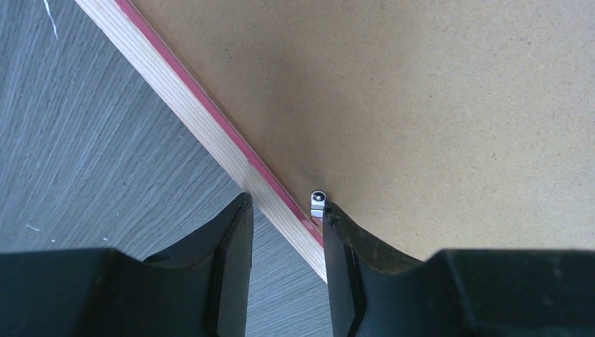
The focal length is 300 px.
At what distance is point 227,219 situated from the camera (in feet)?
0.368

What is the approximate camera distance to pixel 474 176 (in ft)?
0.420

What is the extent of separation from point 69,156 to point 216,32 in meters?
0.138

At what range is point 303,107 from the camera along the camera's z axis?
0.413ft

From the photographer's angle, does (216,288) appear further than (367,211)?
No

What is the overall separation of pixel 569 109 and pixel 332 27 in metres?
0.089

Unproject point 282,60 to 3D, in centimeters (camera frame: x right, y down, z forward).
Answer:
(-0.6, -4.2, 11.7)

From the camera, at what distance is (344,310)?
85 mm

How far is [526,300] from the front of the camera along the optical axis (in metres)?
0.031

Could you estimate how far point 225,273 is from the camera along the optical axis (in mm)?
82

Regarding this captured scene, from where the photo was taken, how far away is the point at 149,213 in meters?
0.201

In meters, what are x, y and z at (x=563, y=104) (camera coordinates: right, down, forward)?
(0.094, -0.023, 0.106)

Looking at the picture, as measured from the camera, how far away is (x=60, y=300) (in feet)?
0.101

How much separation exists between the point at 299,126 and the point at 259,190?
0.037 meters

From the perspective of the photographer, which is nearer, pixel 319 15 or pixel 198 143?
pixel 319 15

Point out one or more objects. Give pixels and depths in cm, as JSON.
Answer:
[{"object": "small clip", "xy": [318, 200], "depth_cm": 15.0}]

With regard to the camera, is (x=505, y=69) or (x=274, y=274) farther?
(x=274, y=274)
